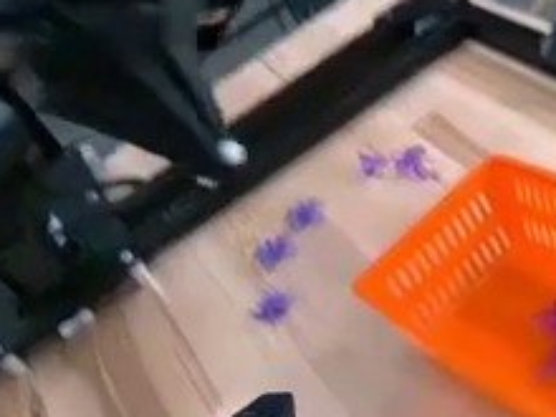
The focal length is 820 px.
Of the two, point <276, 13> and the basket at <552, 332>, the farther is point <276, 13>.
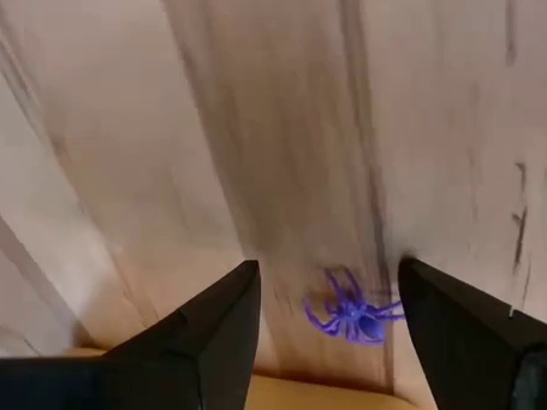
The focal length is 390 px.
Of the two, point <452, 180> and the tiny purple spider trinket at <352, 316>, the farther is the tiny purple spider trinket at <352, 316>.
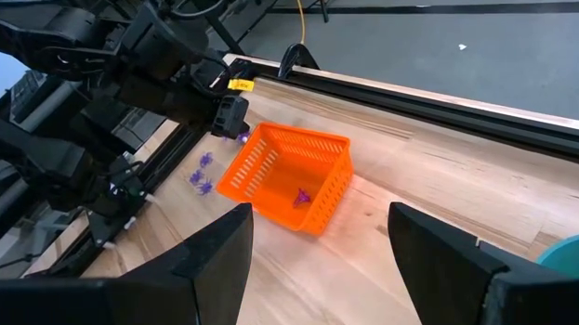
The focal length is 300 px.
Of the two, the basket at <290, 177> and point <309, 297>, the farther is the basket at <290, 177>.
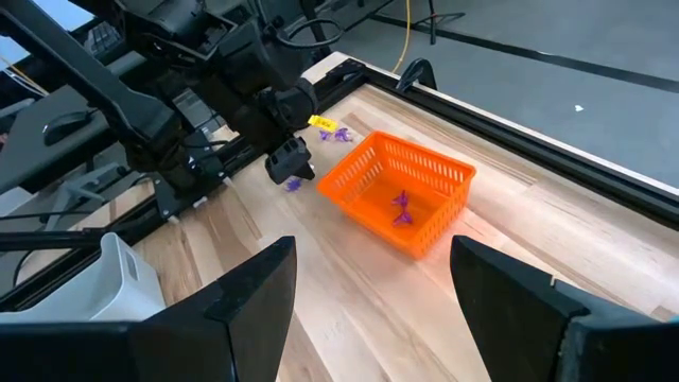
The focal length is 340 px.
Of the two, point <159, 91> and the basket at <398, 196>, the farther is point <159, 91>.
